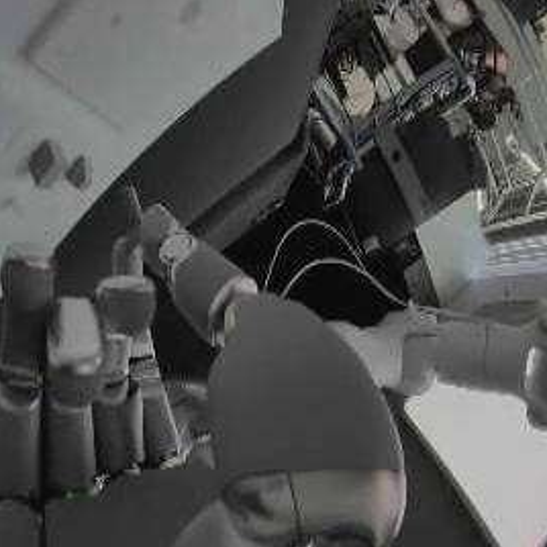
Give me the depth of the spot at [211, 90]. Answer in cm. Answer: Along the camera's viewing axis, the spot at [211, 90] is 24.8 cm out.
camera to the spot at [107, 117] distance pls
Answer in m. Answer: Looking through the camera, the spot at [107, 117] is about 0.163 m away.
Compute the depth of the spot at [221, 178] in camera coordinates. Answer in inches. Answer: From the viewpoint of this photo, the spot at [221, 178] is 21.0 in away.
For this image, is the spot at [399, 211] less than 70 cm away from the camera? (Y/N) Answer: N
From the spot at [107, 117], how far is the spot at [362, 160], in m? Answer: The spot at [362, 160] lies at a distance from the spot at [107, 117] of about 1.214 m.
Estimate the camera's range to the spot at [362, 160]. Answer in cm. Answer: Measured from the camera, the spot at [362, 160] is 121.4 cm away.
